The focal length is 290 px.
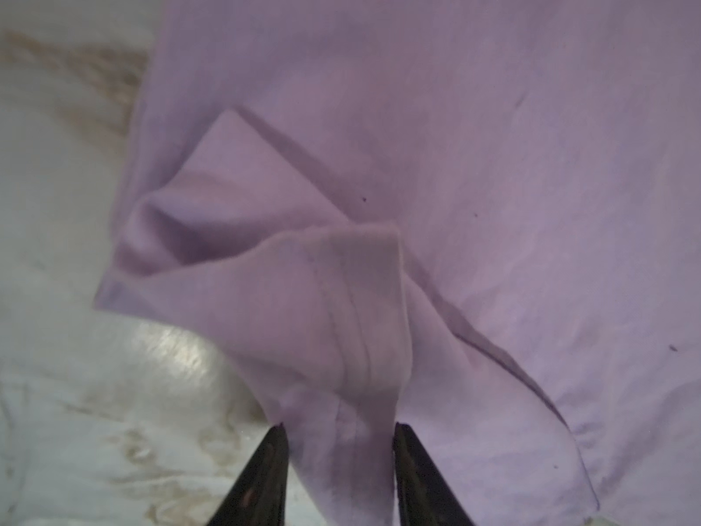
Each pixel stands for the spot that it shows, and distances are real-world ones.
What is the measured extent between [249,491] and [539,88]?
0.450ft

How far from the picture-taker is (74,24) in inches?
2.82

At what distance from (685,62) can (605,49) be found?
3.5 cm

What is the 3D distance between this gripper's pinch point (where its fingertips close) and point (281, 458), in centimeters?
2.1

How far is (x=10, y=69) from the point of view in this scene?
0.070 meters

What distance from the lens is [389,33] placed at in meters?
0.088

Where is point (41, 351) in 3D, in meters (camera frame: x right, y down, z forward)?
(-0.089, 0.024, 0.081)

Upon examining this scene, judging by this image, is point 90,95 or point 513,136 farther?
point 513,136

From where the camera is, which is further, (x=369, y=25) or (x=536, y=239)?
(x=536, y=239)

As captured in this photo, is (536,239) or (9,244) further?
(536,239)

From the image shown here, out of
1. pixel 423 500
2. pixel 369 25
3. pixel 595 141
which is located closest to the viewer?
pixel 423 500

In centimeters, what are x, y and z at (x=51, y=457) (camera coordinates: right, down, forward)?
(-9.3, 5.6, 8.6)

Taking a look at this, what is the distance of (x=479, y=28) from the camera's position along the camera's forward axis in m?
0.093

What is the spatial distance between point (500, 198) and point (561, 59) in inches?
1.74

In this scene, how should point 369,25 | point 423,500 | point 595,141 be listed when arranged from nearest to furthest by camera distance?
point 423,500, point 369,25, point 595,141

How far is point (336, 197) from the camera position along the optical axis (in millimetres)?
92

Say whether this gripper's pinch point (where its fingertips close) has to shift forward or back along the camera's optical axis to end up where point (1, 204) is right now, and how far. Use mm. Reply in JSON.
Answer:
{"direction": "back", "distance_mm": 18}

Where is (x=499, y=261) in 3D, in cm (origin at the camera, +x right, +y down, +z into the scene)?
(5.4, 0.0, 10.9)

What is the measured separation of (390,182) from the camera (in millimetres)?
95

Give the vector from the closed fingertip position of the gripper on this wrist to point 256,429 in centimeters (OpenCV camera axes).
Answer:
(-2.9, 0.0, 0.8)

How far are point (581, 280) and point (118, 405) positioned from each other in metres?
0.170

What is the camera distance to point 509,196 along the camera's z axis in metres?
0.105

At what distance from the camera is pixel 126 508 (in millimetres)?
94

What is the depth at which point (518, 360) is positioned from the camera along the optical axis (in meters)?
0.120

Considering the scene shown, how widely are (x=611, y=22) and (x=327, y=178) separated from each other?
0.345 feet

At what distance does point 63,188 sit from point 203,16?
2.17 inches

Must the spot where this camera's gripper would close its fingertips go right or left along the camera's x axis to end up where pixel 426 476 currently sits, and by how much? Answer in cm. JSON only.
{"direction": "right", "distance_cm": 2.2}
